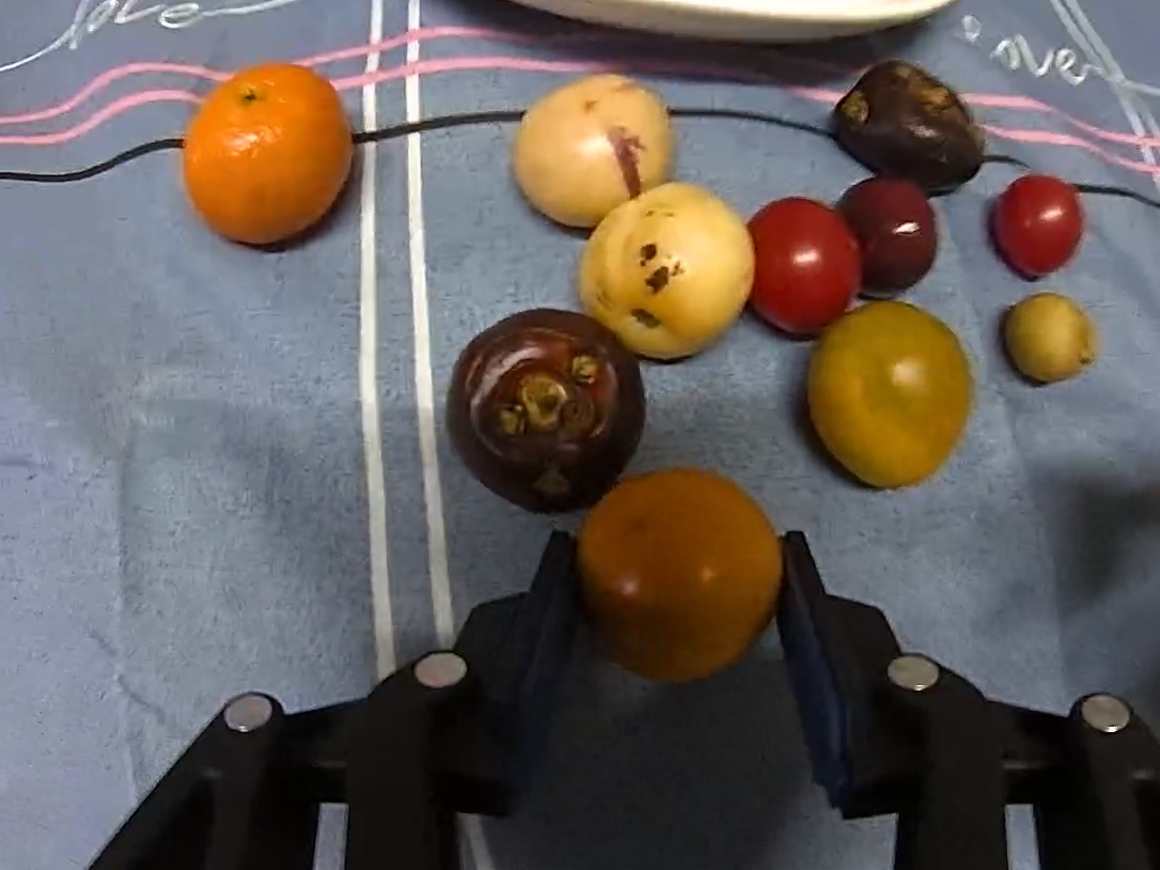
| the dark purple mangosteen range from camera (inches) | 5 |
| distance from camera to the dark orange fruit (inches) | 4 |
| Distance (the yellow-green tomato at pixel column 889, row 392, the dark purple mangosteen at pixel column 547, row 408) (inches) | 3 |
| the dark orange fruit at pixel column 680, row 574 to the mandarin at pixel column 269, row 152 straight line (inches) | 5 |
